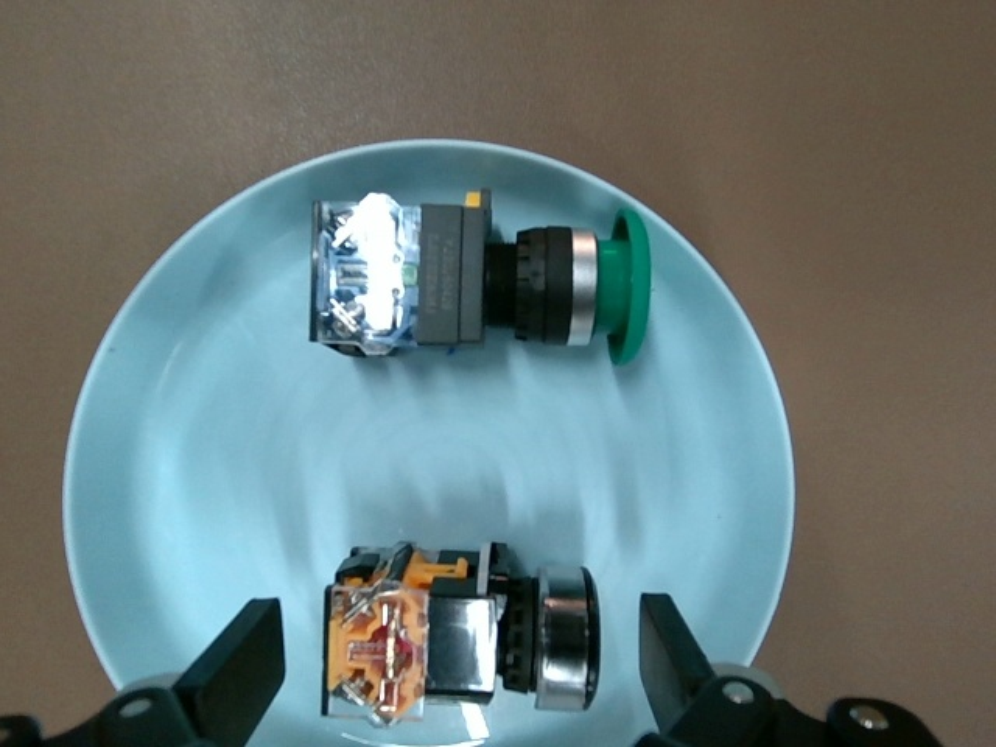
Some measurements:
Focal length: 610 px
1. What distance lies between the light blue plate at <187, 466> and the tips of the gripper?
roughly 0.086 metres
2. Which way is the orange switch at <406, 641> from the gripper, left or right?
Left!
